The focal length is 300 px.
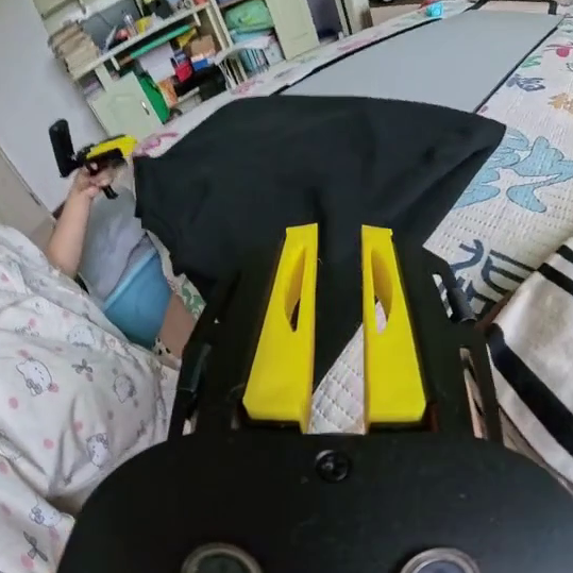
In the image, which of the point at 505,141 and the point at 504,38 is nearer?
the point at 505,141

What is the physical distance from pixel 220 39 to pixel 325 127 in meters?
2.167

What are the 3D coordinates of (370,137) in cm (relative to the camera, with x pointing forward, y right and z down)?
(30.9, 9.3, -17.0)

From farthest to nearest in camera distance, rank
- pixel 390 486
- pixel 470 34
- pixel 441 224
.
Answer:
1. pixel 470 34
2. pixel 441 224
3. pixel 390 486

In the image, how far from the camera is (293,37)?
6.376 feet

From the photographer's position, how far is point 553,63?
0.295m

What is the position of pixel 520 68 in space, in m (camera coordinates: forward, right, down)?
(0.316, 0.386, -0.360)

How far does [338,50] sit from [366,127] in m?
0.652

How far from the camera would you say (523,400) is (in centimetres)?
11.0

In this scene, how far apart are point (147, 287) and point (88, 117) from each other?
2221 millimetres

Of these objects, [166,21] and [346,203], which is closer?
[346,203]

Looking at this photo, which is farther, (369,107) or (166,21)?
(166,21)

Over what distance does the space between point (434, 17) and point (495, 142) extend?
3.436 feet

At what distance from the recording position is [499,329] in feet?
0.455

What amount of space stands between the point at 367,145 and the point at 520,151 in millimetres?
172

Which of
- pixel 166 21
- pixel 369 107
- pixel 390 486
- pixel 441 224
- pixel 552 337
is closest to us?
pixel 390 486

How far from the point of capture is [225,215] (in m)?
0.329

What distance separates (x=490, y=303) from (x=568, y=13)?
4.544ft

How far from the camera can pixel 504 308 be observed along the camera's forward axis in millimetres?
144

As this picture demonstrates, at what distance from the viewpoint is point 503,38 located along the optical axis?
421mm

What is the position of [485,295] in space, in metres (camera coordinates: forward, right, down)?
(0.181, 0.137, 0.010)

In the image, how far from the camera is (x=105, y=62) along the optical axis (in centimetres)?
150.5

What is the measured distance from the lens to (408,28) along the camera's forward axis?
68.0 centimetres
